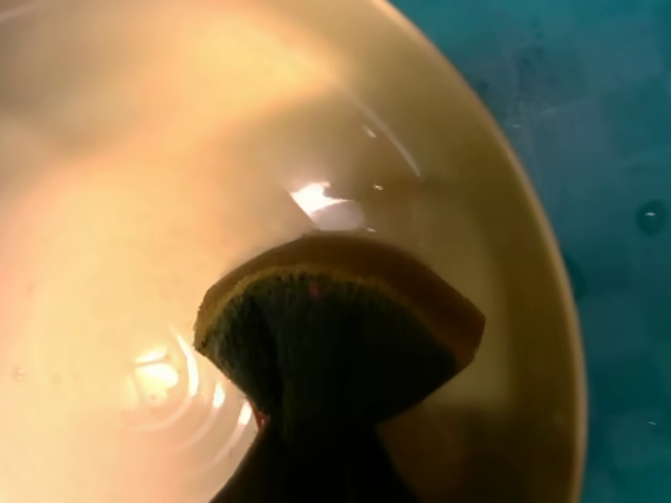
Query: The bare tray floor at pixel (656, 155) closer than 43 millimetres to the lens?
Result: nope
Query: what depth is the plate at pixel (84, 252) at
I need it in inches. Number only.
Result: 4.1
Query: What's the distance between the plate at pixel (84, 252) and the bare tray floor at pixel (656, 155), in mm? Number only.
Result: 123
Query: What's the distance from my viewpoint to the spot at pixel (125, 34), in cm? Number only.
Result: 9.5
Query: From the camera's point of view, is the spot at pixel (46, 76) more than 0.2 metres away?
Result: nope
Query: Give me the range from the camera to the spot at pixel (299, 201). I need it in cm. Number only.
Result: 9.5
